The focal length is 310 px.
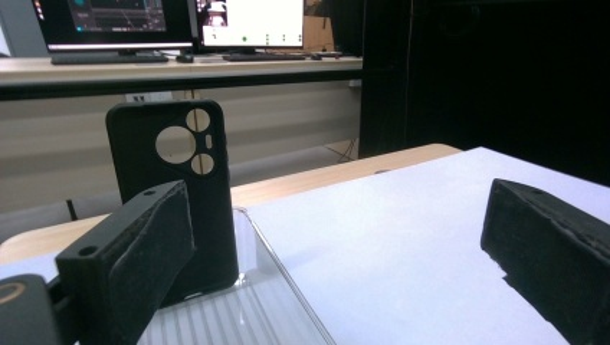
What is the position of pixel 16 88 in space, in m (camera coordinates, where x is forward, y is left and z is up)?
(0.766, 0.712, 0.207)

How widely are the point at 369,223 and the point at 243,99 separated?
50.70 inches

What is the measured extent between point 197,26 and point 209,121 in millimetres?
1560

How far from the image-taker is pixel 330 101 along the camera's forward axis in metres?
1.86

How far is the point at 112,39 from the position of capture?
1.39 meters

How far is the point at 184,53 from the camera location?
4.998ft

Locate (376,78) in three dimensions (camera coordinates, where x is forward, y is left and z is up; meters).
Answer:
(1.464, -0.339, 0.441)

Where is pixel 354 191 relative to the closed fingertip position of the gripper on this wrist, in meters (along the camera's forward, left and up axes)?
(0.352, -0.064, -0.023)

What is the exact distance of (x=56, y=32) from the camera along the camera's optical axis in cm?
128.0

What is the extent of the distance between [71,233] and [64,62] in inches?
46.95

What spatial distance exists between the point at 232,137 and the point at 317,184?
1.14 metres

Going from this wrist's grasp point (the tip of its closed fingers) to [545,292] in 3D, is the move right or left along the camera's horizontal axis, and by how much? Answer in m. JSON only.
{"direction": "right", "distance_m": 0.045}

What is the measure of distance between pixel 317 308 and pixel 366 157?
1.44m

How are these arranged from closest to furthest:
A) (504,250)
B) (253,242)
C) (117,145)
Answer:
(504,250)
(117,145)
(253,242)

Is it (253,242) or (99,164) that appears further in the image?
(99,164)

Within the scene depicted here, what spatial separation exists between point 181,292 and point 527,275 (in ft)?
0.87

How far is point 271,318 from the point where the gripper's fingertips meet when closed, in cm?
18.3

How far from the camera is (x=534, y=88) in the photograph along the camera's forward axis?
121.1cm

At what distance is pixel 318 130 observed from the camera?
1.90 m

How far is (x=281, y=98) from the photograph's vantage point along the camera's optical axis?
1666mm

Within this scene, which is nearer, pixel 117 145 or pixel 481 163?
pixel 117 145

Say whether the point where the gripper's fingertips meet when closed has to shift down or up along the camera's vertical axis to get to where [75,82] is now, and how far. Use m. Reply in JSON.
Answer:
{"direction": "up", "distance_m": 0.247}

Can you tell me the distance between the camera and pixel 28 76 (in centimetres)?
102.2

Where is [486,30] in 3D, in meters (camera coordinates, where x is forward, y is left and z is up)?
(1.321, -0.782, 0.604)

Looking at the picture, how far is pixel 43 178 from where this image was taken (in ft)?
3.81

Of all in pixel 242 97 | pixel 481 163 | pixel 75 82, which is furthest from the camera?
pixel 242 97

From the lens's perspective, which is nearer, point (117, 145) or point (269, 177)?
point (117, 145)
